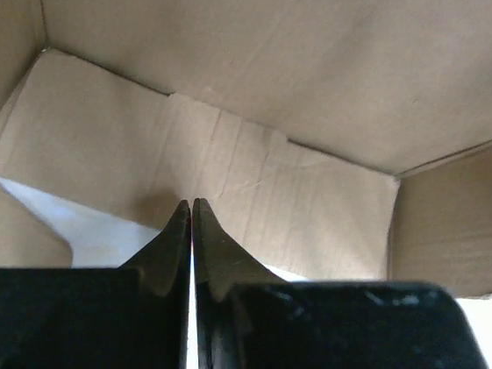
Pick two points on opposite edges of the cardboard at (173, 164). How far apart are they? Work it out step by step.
Real size ≈ 18.6 cm
Edges: (13, 108), (385, 239)
Size in pixels = √((385 − 13)² + (239 − 108)²) = 394 px
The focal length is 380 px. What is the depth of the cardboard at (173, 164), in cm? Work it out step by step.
Distance from the camera = focal length × real size / size in pixels = 380 × 18.6 / 394 = 17.9 cm
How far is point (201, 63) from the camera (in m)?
0.153
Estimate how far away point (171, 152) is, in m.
0.175
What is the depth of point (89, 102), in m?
0.172
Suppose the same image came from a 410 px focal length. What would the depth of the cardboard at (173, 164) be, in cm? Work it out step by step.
Distance from the camera = focal length × real size / size in pixels = 410 × 18.6 / 394 = 19.4 cm
